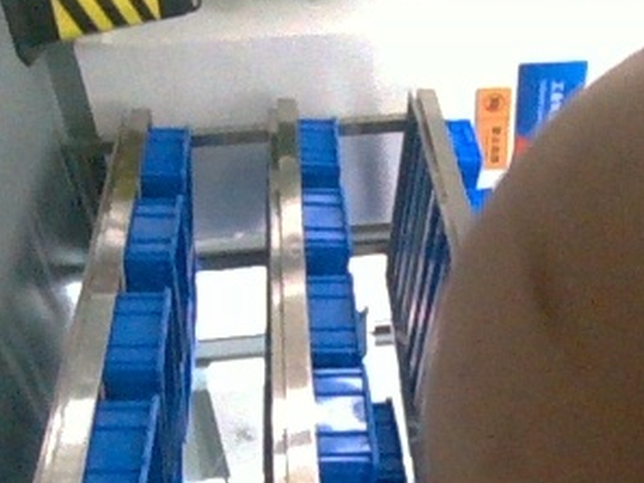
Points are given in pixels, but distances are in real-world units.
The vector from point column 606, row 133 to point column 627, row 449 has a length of one inch.
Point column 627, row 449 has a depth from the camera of two inches.
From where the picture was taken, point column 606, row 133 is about three inches away.
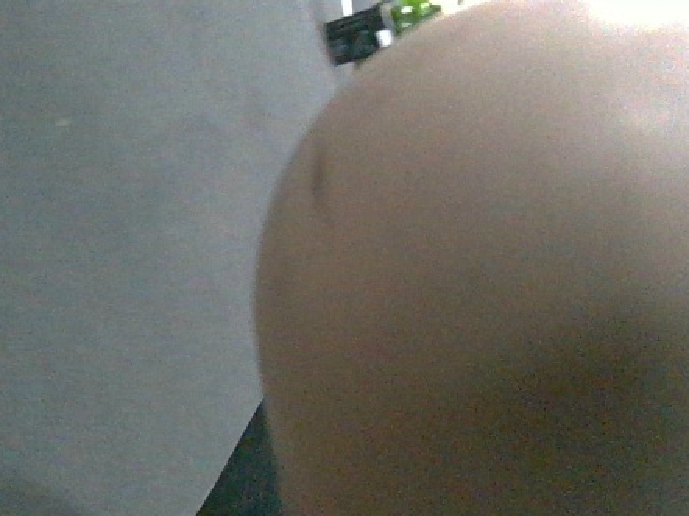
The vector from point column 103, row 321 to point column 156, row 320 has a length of two inches.
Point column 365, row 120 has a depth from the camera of two inches.
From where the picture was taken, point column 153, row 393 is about thirteen inches away.
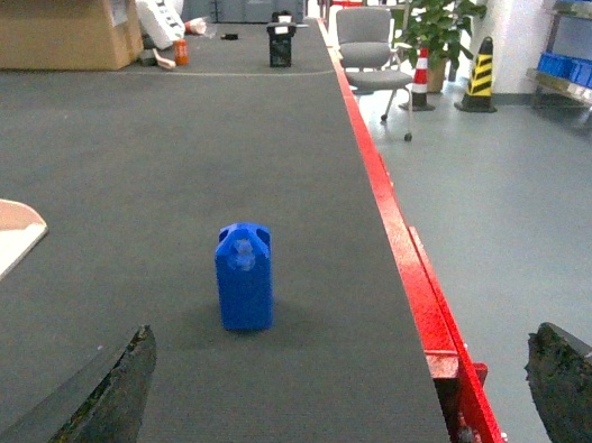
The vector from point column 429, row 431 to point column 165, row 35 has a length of seventy-six inches.
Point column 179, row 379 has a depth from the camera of fourteen inches.
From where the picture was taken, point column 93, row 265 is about twenty inches away.
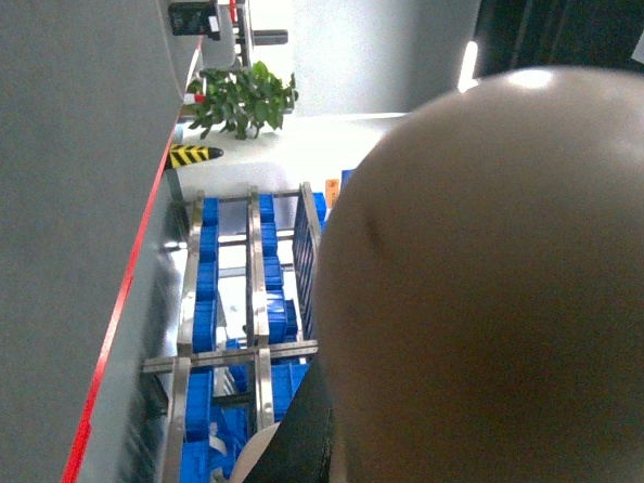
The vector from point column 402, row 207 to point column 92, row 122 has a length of twenty-seven inches.
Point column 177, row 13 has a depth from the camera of fifty-one inches.
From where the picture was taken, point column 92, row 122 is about twenty-five inches away.
